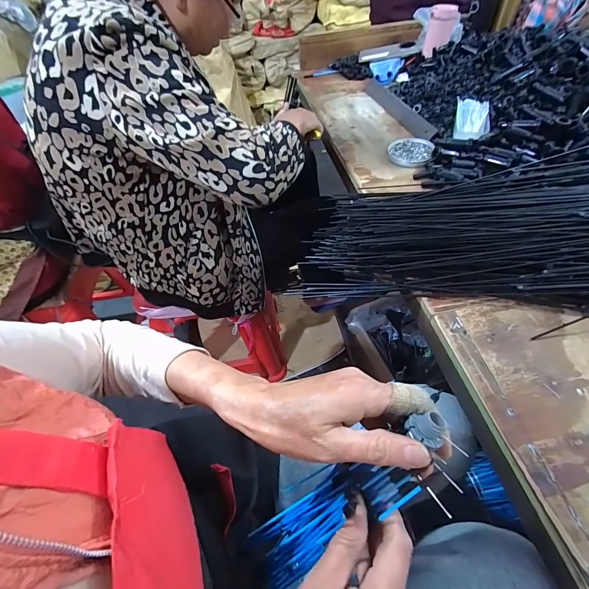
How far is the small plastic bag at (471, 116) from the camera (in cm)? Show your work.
Edge pixels: (471, 98), (471, 139)
Real span ~ 8.3 cm
Span in pixels = 139 - 98 = 41 px
Focal length ~ 320 px
Depth = focal length * real span / span in pixels = 320 * 8.3 / 41 = 64.8 cm
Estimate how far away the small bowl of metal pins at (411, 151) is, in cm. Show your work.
Edge pixels: (387, 149), (431, 156)
Real span ~ 9.1 cm
Span in pixels = sqrt((431 - 387)**2 + (156 - 149)**2) = 45 px
Depth = focal length * real span / span in pixels = 320 * 9.1 / 45 = 64.7 cm
